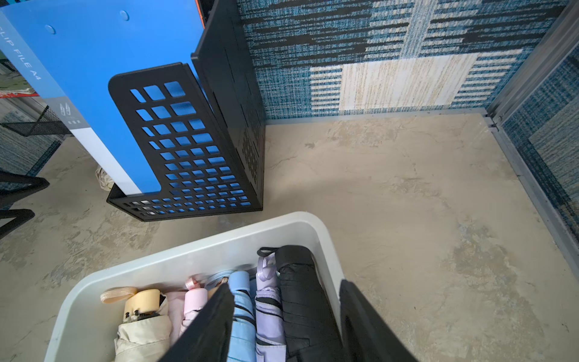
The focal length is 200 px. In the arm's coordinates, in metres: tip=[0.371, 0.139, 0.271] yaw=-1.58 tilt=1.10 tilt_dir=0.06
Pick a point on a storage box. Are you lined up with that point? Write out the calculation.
Storage box: pixel (89, 319)
Going straight down, the gripper lands at: (305, 319)
Gap right in the image ≈ -0.237 m
Gap up in the image ≈ -0.001 m
Image right, in the arm's axes = (cos(yaw), sin(yaw)) = (cos(-1.58), sin(-1.58)) = (-0.009, -1.000)
Image up, in the arm's axes = (-sin(yaw), cos(yaw)) = (1.000, -0.009)
Move = gap right · image right + gap up · image up = -0.237 · (-0.009, -1.000) + (-0.001) · (1.000, -0.009) = (0.001, 0.237) m
Target = tip + move = (0.371, 0.139) + (0.001, 0.237) = (0.372, 0.376) m
Distance to move = √(0.001² + 0.237²) = 0.237 m
Lined up (within 0.02 m)? 0.237 ≥ 0.02, so no
